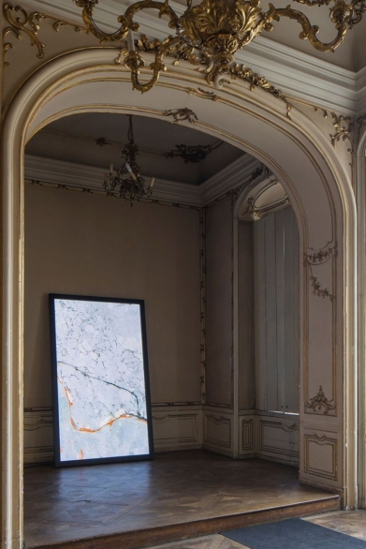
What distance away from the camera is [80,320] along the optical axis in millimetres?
7077

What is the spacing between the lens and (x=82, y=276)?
7262mm

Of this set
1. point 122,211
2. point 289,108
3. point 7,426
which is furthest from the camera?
point 122,211

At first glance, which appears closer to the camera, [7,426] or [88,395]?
[7,426]

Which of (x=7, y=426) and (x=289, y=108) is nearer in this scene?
(x=7, y=426)

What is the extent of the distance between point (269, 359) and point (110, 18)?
4.41 m

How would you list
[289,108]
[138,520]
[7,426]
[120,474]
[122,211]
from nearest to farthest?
1. [7,426]
2. [138,520]
3. [289,108]
4. [120,474]
5. [122,211]

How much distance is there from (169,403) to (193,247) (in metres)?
2.13

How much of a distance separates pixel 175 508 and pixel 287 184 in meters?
3.25

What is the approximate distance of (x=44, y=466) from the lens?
6.66 meters

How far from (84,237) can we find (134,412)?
226 cm

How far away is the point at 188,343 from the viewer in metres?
7.89

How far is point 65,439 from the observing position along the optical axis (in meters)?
6.66

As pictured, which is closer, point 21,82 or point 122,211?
point 21,82

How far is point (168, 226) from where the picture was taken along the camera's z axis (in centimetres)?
792

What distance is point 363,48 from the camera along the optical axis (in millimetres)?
5322

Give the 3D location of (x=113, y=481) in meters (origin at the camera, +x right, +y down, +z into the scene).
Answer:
(-0.69, 2.07, 5.85)

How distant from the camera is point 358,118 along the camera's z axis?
5.62 meters

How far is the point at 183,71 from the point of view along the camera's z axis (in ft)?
15.5

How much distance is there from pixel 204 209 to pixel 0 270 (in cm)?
475

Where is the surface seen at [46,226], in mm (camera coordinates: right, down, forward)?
(-1669, -590, 7121)

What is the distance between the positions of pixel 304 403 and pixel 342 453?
62 cm

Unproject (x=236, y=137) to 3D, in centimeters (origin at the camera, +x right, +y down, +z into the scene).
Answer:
(52, -134, 561)
